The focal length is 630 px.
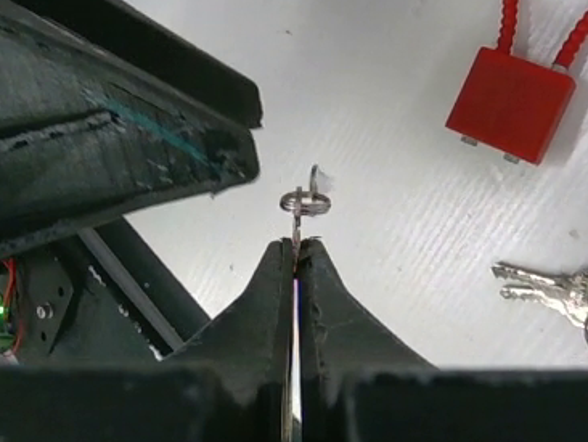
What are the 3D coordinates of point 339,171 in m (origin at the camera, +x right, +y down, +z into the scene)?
(0.020, -0.022, 0.273)

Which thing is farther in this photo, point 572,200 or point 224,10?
point 224,10

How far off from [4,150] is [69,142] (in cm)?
1.4

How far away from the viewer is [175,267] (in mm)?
347

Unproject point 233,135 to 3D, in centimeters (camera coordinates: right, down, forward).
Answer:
(-1.4, -2.0, 14.5)

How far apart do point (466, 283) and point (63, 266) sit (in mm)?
263

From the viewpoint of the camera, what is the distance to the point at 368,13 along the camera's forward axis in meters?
0.25

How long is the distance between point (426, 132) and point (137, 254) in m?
0.20

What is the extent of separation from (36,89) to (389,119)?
0.15 meters

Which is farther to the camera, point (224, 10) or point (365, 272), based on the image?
point (224, 10)

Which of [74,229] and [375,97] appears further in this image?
[375,97]

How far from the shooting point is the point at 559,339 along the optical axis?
0.728 ft

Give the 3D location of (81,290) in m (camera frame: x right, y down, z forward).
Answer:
(-0.133, 0.043, 0.398)

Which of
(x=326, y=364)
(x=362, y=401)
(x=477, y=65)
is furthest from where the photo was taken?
(x=477, y=65)

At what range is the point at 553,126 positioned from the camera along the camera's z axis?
0.657 feet

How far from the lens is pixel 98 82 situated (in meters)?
0.13

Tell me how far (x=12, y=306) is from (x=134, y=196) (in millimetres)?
339

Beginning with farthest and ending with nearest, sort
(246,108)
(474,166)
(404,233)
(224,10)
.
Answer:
1. (224,10)
2. (404,233)
3. (474,166)
4. (246,108)

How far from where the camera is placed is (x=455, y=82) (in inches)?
9.23

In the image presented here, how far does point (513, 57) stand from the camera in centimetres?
20.3

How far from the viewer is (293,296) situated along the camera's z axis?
0.357 ft

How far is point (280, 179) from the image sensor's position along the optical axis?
0.964 ft

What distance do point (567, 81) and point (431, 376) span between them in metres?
0.19
